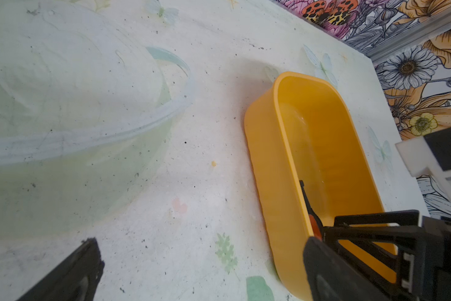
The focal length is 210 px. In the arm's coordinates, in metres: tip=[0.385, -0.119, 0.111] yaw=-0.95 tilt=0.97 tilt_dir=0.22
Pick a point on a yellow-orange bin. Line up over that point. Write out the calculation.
Yellow-orange bin: pixel (304, 143)
Going straight down, the gripper lands at: (142, 241)
Gap right in the picture ≈ 0.242 m
Gap up in the picture ≈ 0.123 m
Picture right, in the arm's axes = (cos(yaw), sin(yaw)) = (cos(-0.95), sin(-0.95)) = (0.582, -0.813)
Picture up, in the arm's axes = (-sin(yaw), cos(yaw)) = (0.813, 0.582)
Move = gap right · picture right + gap up · picture up = 0.242 · (0.582, -0.813) + 0.123 · (0.813, 0.582) = (0.241, -0.125) m
Target = tip + move = (0.385, -0.119) + (0.241, -0.125) = (0.626, -0.244) m
Distance to move = √(0.241² + (-0.125)²) = 0.271 m
Lined up already (within 0.02 m)? 0.271 ≥ 0.02, so no
